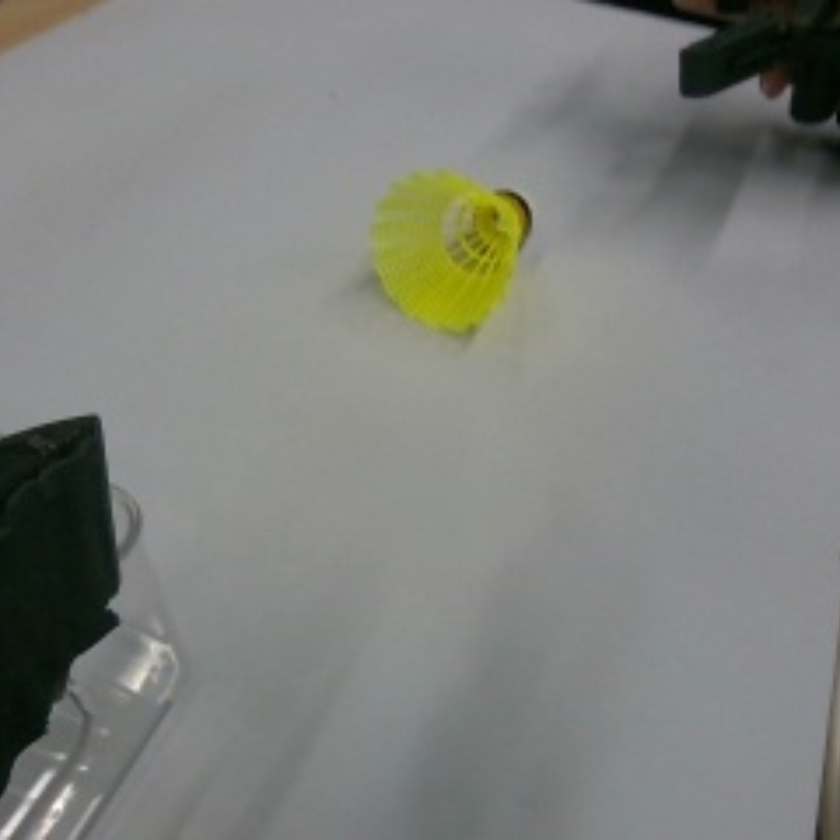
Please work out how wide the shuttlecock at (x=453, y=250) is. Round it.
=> about 6 centimeters
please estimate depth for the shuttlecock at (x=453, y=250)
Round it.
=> about 34 centimeters
